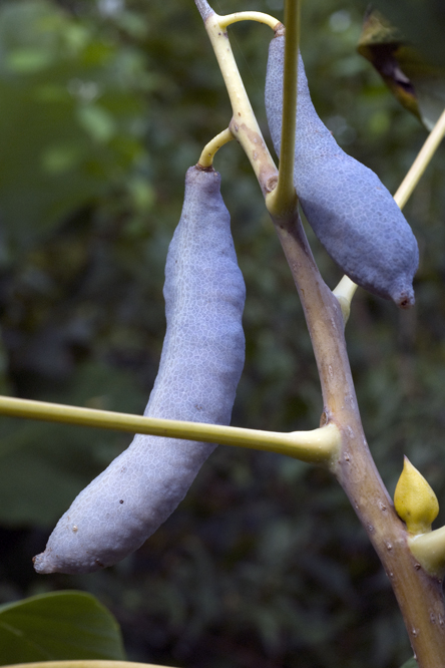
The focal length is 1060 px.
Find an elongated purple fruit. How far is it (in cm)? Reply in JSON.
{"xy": [172, 393], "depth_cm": 23.9}
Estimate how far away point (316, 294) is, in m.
0.241
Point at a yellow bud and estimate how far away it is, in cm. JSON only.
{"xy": [415, 501], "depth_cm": 22.9}
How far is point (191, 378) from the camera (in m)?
0.238
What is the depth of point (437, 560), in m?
0.224
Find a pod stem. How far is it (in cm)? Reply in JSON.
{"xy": [249, 18], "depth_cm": 26.5}
